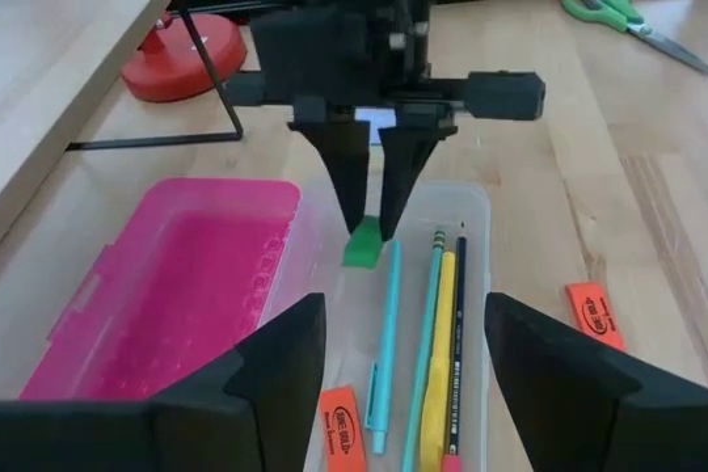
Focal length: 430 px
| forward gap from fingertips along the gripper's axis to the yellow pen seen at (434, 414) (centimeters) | 8.3 |
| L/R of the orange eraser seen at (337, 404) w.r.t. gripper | left |
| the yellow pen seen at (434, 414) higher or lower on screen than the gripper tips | lower |
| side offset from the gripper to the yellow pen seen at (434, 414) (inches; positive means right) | 0.9 |
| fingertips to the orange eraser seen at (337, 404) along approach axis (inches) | 3.7 |
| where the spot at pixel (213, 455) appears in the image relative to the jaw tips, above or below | below |
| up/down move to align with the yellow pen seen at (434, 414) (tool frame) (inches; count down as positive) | 4.3 |
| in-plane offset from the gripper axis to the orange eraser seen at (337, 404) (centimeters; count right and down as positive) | -2.8, 11.1 |
